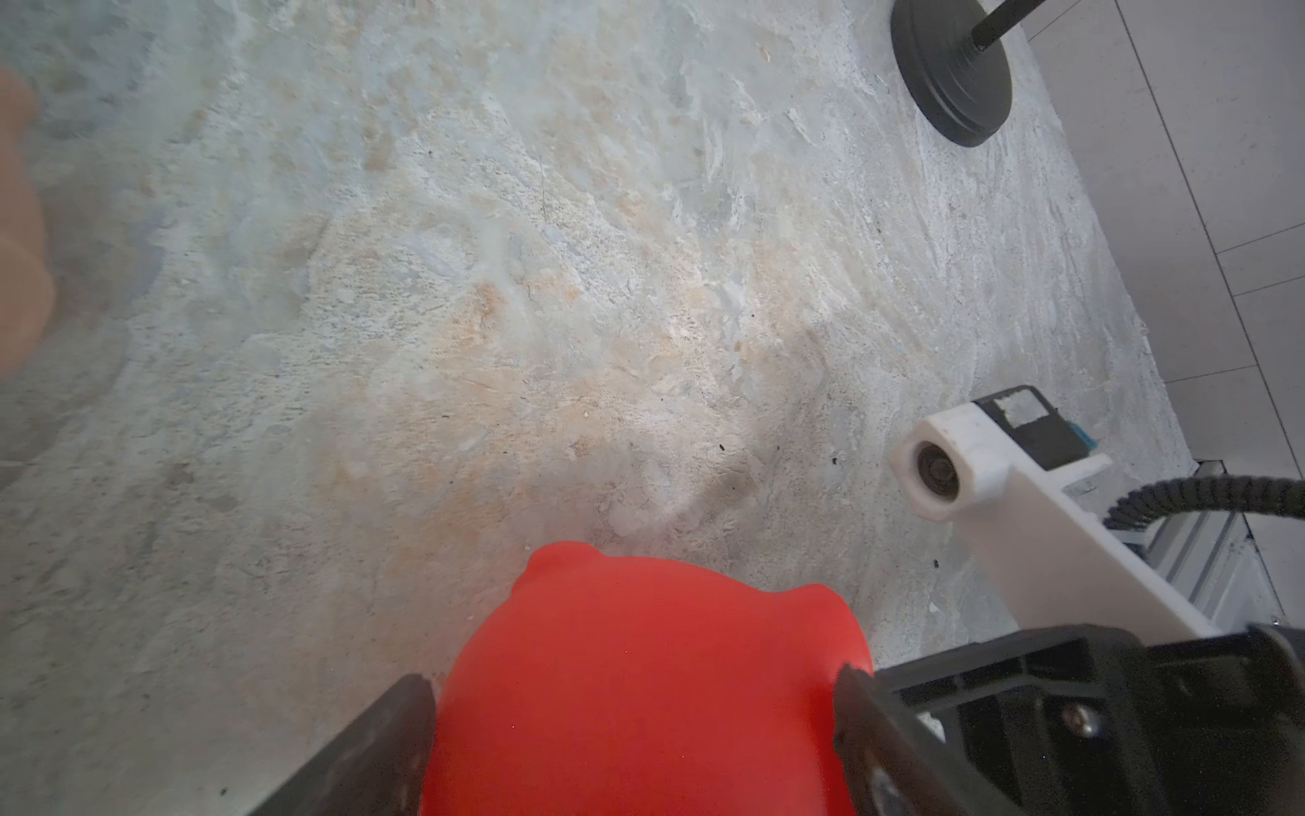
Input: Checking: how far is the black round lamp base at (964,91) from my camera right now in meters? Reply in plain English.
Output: It's about 0.317 m away.
